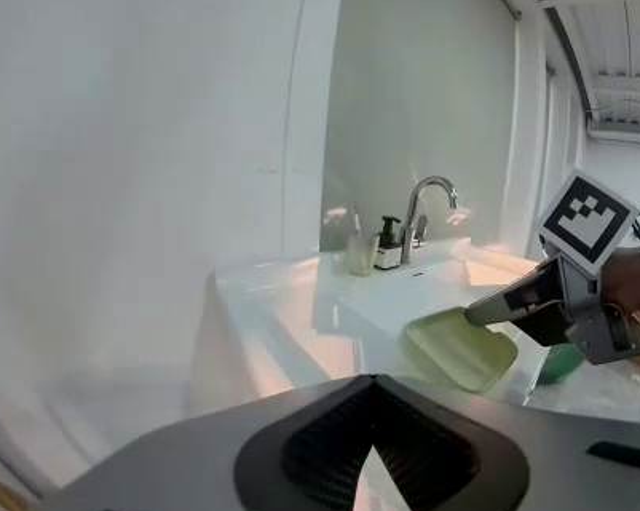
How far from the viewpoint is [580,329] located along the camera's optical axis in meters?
0.13

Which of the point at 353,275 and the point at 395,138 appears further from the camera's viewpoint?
the point at 395,138

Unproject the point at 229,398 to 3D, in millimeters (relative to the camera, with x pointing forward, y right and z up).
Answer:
(588, -253, -375)

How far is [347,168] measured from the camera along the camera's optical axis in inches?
29.67

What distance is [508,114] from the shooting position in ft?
4.01

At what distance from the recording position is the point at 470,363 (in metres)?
0.19

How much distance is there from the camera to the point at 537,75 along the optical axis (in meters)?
1.08

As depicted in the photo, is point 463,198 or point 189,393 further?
point 463,198

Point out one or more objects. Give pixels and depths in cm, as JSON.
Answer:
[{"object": "dish", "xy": [462, 352], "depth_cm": 19.9}]

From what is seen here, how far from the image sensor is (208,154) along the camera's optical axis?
17.39 inches

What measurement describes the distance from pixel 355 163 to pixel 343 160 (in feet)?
0.15

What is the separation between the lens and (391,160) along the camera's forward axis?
2.735 feet

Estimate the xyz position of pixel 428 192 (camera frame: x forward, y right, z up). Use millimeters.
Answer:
(969, 473, 283)

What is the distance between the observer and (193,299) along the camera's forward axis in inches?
19.67

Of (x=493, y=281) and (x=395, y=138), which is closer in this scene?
(x=493, y=281)

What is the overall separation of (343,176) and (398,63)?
0.51 metres

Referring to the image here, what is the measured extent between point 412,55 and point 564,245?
3.354 feet

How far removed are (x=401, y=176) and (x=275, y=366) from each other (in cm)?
82.7
